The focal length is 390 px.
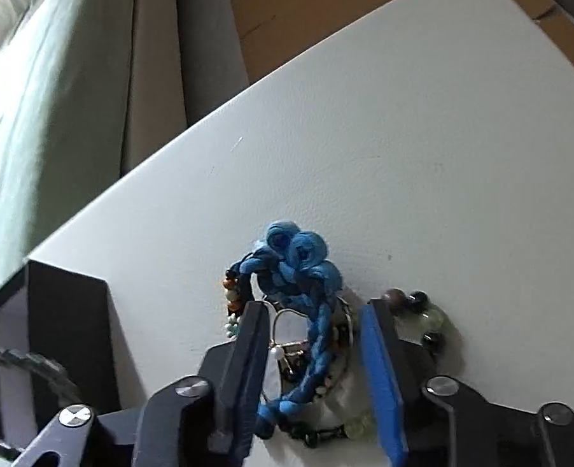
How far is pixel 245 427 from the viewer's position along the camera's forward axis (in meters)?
0.078

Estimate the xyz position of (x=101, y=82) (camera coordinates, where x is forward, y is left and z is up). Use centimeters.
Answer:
(59.3, 32.7, 25.7)

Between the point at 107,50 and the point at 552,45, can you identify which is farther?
the point at 107,50

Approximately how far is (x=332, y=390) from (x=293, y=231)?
0.196ft

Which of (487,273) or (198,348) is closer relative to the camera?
(487,273)

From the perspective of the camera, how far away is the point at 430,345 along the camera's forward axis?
0.395ft

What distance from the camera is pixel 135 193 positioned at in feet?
0.790

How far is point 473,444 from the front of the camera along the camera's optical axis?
0.061 metres

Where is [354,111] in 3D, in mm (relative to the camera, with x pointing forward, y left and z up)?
(165, -29, 54)

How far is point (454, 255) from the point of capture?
12.7 centimetres

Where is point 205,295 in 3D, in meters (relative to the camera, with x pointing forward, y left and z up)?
(0.185, 0.039, -0.030)

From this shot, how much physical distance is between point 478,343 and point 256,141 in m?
0.138

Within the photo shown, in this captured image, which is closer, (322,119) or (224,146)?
(322,119)

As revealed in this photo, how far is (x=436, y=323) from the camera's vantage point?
0.123m

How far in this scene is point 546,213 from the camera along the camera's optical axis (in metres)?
0.111

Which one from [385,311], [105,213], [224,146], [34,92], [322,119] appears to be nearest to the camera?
[385,311]

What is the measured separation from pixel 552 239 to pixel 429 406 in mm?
74

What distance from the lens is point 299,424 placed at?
0.453 feet

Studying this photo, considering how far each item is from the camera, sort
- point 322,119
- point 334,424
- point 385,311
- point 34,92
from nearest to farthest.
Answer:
point 385,311
point 334,424
point 322,119
point 34,92

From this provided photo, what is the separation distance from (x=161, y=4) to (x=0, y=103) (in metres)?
0.546

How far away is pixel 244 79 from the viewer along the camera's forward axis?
35.78 inches

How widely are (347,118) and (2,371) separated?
0.279 metres

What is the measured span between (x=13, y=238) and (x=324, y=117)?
392mm
